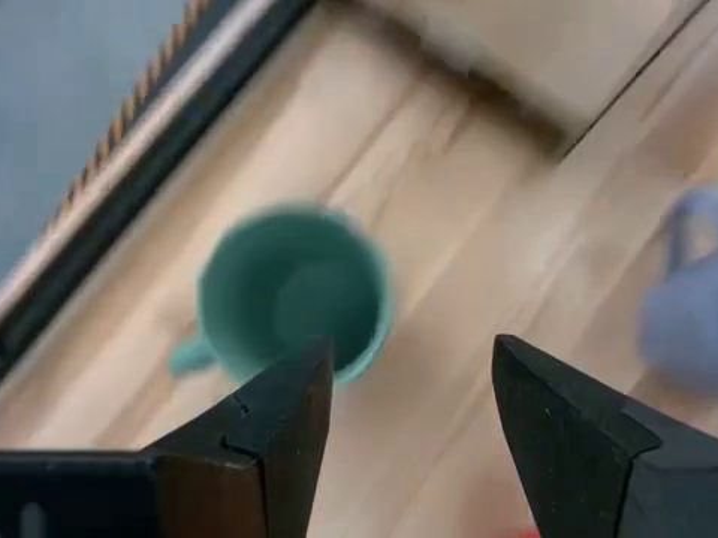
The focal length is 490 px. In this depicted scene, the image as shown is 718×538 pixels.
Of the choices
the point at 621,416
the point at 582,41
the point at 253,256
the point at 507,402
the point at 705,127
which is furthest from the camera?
the point at 705,127

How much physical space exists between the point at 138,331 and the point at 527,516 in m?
0.268

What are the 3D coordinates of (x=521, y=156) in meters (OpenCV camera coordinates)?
(0.107, -0.074, 0.314)

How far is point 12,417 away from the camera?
0.317 metres

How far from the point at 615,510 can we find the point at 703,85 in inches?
13.80

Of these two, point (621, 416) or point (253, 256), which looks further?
point (253, 256)

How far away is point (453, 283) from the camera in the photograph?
0.305m

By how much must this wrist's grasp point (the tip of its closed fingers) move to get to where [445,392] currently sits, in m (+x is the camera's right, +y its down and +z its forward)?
(0.039, 0.056, 0.186)

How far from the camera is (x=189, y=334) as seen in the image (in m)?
0.315

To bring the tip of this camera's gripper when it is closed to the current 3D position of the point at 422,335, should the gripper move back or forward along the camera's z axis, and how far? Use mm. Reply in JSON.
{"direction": "forward", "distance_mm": 193}

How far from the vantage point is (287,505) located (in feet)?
0.225

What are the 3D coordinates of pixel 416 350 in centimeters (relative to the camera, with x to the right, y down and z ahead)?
(3.6, 5.1, 30.1)

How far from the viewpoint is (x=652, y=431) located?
6.3cm

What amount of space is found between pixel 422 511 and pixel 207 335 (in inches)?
6.72

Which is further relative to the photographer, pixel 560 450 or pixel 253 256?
pixel 253 256

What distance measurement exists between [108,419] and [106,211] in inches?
5.28

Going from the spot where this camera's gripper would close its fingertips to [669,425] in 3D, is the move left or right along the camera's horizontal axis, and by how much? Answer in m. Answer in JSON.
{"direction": "right", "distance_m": 0.029}

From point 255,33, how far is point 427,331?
23.0 centimetres

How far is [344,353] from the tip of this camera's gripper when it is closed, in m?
0.194

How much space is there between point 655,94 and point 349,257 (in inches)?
9.11

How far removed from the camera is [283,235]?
0.832ft

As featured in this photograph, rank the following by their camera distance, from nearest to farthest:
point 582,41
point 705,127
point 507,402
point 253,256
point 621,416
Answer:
point 621,416
point 507,402
point 253,256
point 582,41
point 705,127

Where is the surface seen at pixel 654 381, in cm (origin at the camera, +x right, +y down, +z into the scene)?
(17.9, 6.8, 28.4)

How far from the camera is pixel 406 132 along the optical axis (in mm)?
324

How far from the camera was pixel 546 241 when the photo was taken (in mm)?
304

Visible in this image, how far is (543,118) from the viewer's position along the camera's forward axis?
309 millimetres

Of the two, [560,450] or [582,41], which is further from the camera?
[582,41]
